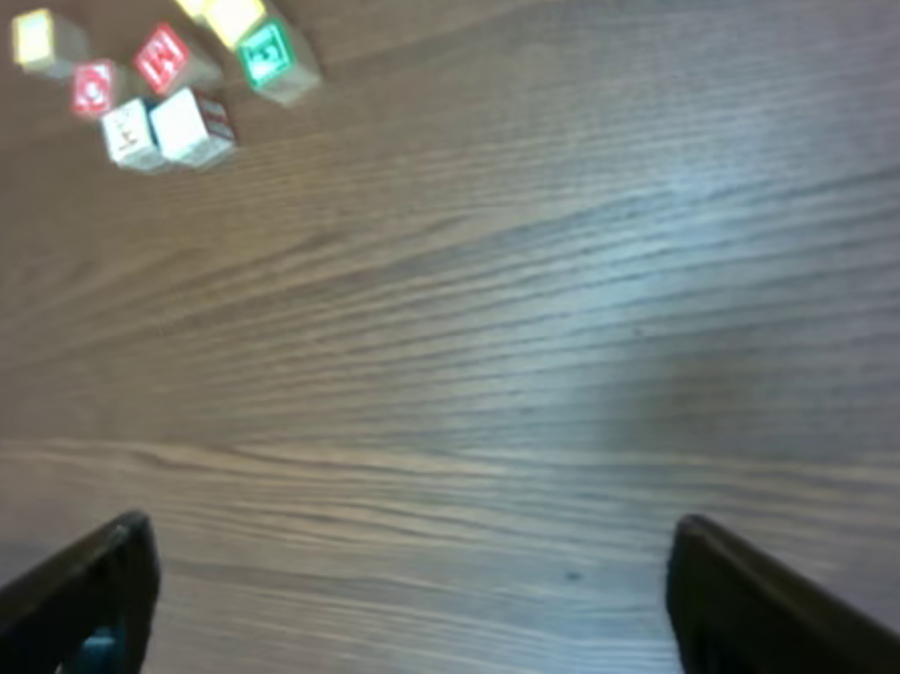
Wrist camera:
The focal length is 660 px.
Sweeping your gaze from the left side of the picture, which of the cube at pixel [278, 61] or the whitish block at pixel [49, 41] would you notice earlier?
The whitish block.
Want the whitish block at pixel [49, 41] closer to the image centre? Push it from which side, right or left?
Left.
